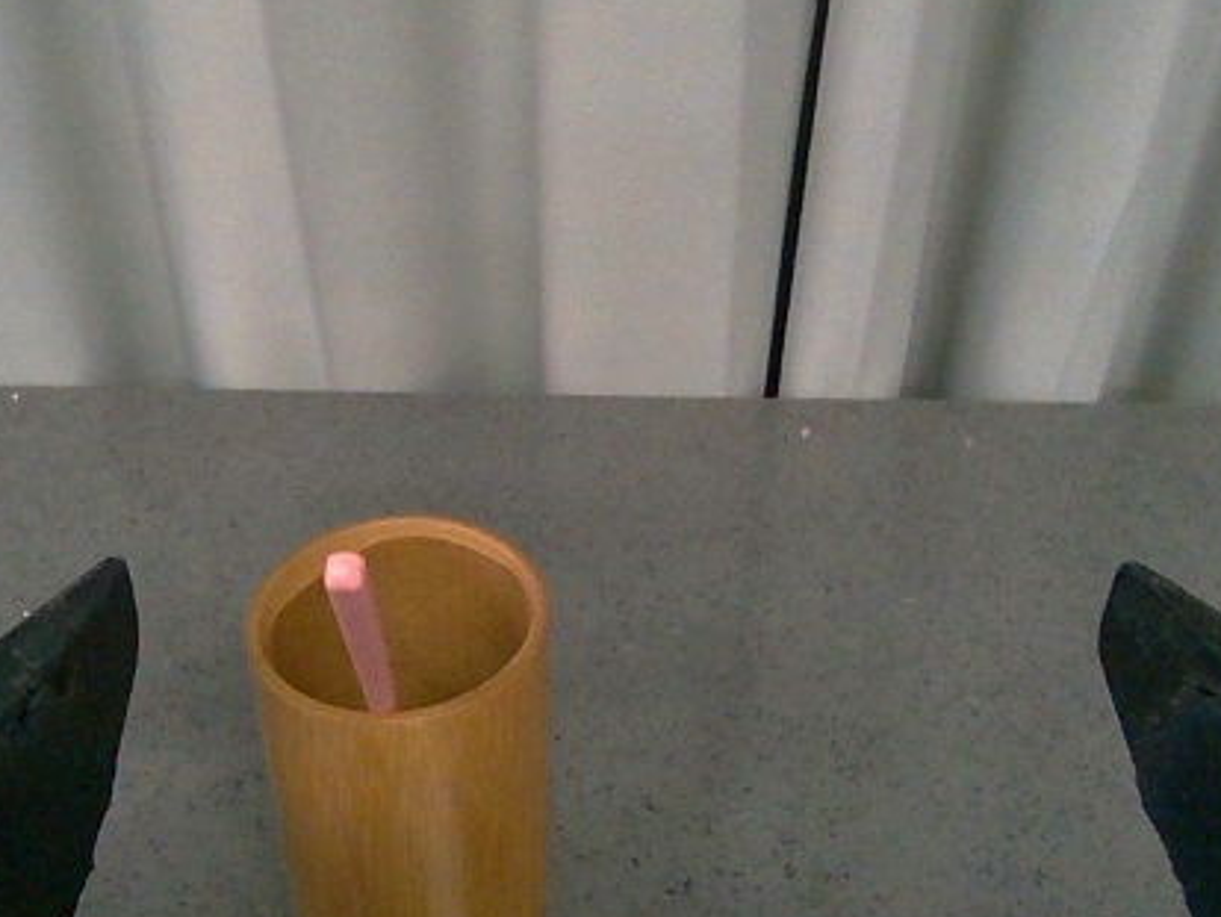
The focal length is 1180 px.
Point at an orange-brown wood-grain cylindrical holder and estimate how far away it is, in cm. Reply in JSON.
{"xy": [411, 809], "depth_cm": 29.6}
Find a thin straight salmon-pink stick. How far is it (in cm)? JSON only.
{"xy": [343, 573], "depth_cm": 20.9}
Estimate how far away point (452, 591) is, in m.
0.35
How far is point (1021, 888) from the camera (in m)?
0.38
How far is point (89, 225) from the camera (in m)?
0.63
